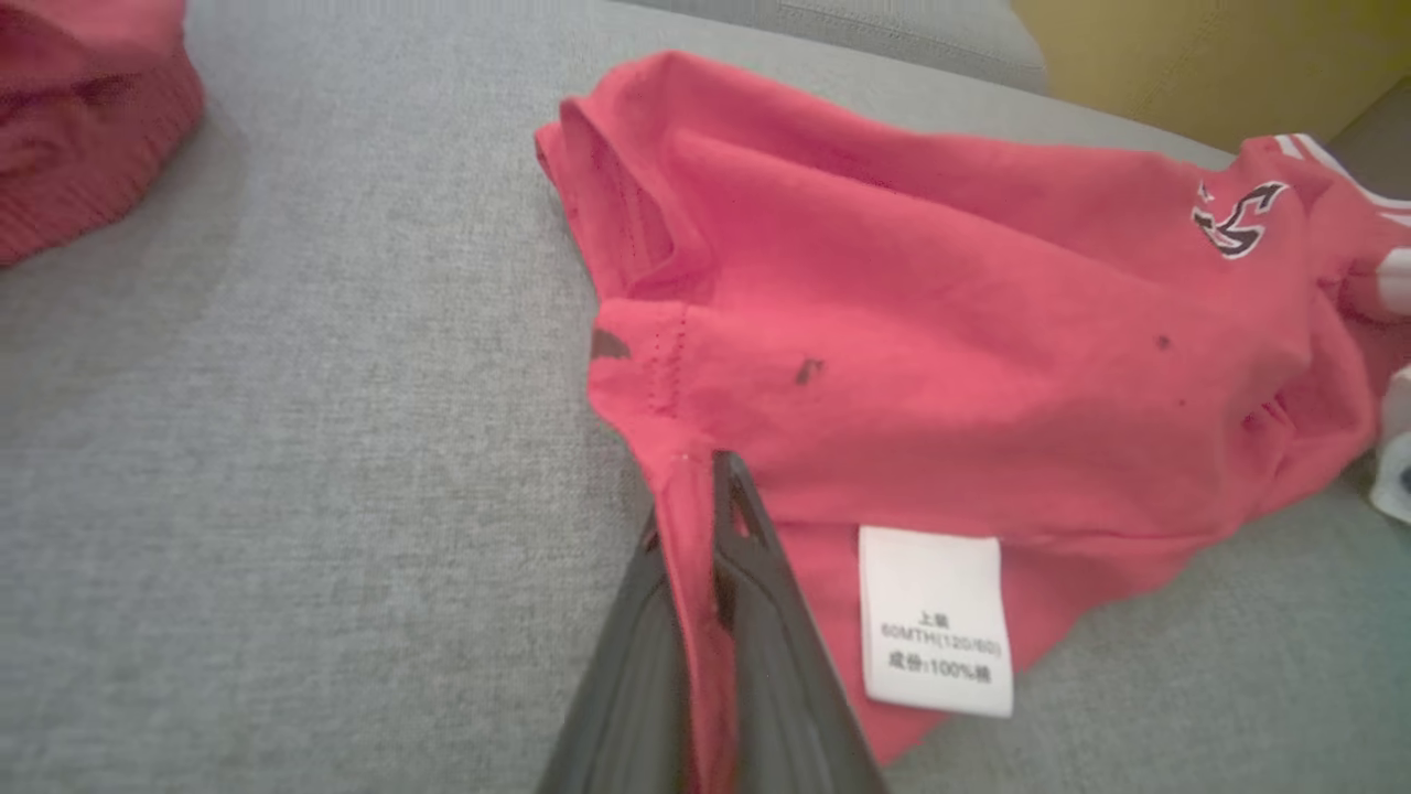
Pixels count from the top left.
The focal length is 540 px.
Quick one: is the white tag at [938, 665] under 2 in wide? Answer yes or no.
Yes
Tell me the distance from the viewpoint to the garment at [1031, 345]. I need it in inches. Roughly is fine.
4 in
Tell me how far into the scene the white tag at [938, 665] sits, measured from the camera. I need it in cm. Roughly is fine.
9 cm
